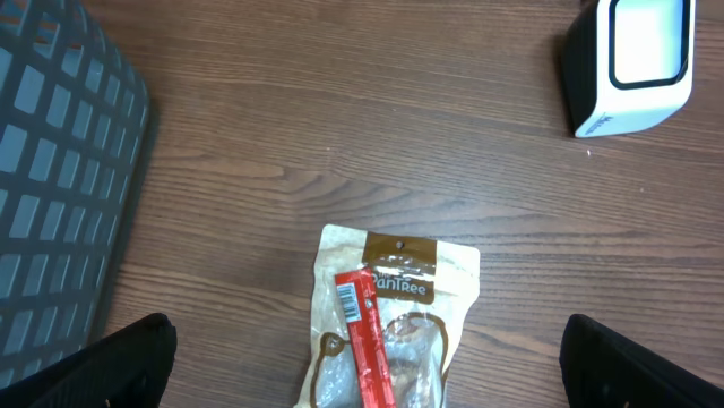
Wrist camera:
[INFO] depth reading for the snack bag located at column 425, row 270: 34.2 centimetres.
[INFO] the snack bag located at column 425, row 270 lateral side: Right.
